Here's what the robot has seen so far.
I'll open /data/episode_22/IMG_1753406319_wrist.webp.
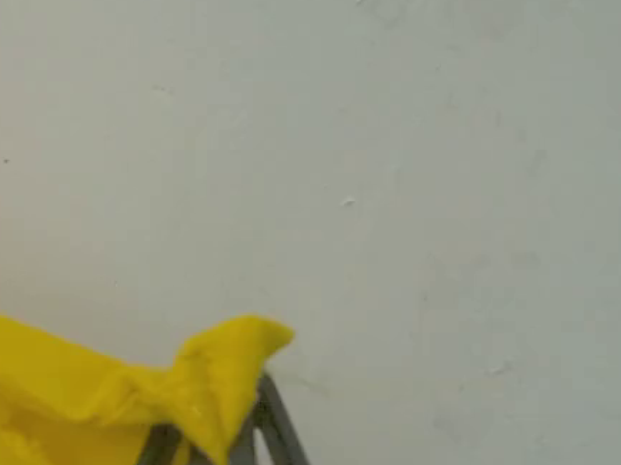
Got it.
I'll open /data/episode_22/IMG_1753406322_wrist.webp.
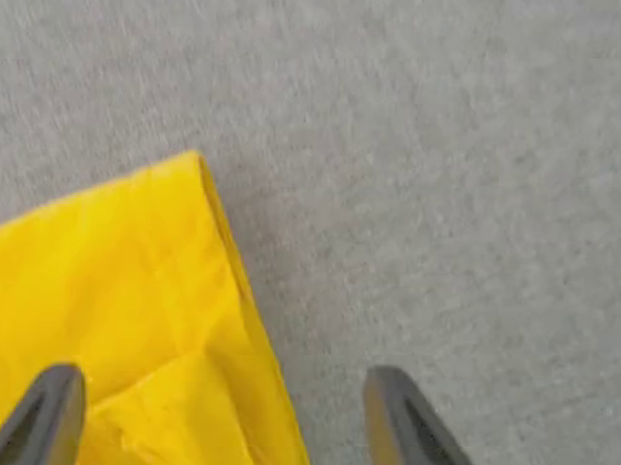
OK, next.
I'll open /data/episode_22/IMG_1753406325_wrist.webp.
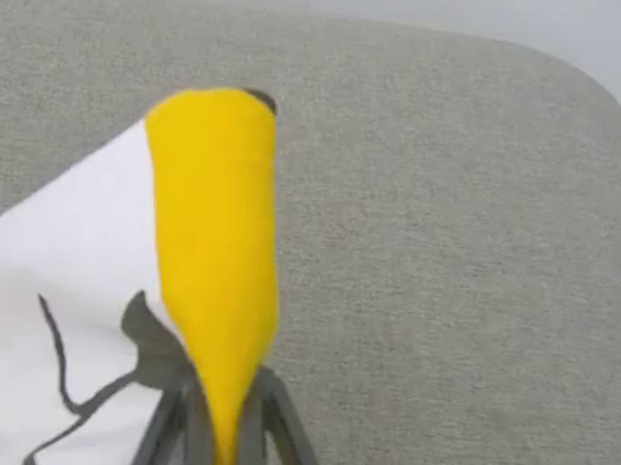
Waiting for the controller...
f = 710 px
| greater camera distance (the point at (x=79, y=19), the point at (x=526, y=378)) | The point at (x=79, y=19). |
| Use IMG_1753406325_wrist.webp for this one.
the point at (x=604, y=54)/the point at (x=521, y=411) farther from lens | The point at (x=604, y=54). |
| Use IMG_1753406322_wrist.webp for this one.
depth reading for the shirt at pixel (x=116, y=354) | 5.9 in. |
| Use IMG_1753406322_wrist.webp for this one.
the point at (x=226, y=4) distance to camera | 7.7 in. |
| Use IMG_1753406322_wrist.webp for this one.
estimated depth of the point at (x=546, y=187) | 7.0 in. |
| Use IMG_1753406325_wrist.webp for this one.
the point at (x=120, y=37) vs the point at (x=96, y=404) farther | The point at (x=120, y=37). |
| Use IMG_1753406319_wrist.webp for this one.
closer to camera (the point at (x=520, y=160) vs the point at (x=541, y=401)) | The point at (x=520, y=160). |
